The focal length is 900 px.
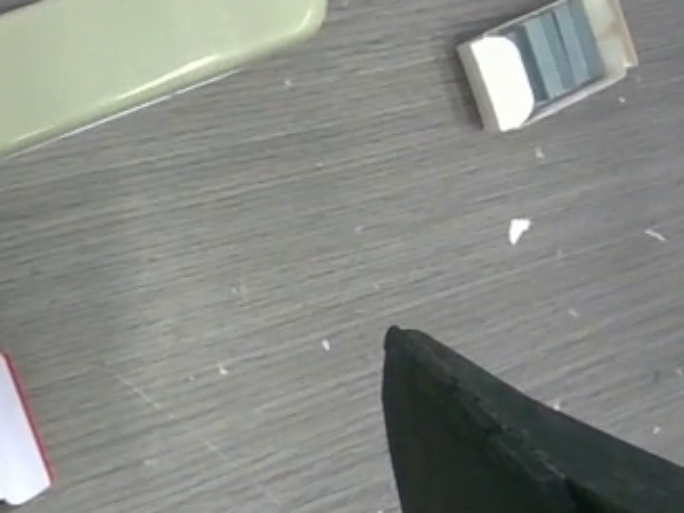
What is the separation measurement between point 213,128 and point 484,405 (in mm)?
163

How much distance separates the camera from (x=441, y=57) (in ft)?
0.974

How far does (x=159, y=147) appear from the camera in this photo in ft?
0.798

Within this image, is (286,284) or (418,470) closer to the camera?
(418,470)

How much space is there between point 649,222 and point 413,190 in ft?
0.344

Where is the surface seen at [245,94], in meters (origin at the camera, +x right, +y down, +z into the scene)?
(-0.029, -0.047, 0.258)

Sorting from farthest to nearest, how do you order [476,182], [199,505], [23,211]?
[476,182] > [199,505] > [23,211]

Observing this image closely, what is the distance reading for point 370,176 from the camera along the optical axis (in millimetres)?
282

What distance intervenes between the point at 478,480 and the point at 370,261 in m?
0.183

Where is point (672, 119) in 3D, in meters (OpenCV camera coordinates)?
(0.119, -0.051, 0.356)

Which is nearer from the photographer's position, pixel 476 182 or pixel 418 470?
pixel 418 470

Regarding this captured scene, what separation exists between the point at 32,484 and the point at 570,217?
8.02 inches

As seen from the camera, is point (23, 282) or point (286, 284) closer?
point (23, 282)

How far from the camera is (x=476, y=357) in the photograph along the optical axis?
11.97 inches

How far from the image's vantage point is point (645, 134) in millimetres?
348

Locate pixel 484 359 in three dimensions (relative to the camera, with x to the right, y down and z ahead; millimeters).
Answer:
(45, 33, 306)

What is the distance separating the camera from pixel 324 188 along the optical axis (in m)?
0.272

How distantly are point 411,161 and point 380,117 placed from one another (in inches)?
0.69

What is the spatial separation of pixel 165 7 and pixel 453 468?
12.5 centimetres

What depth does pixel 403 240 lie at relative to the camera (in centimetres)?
28.8

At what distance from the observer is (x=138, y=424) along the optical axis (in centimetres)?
24.0

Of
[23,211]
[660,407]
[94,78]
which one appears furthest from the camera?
[660,407]

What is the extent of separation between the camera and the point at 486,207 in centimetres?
30.7
